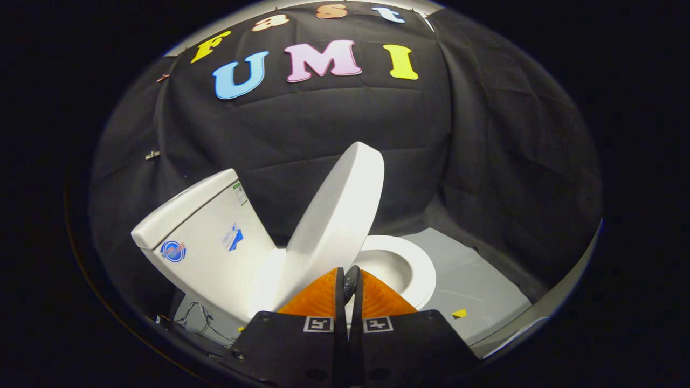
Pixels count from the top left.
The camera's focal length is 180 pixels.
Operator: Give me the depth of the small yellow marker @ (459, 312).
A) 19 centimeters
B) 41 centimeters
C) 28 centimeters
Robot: B) 41 centimeters
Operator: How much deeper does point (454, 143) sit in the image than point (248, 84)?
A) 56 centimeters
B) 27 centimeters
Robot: B) 27 centimeters
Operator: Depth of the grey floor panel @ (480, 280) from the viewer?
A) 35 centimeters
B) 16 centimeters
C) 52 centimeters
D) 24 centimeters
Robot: C) 52 centimeters
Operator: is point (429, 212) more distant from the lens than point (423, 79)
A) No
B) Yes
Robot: B) Yes
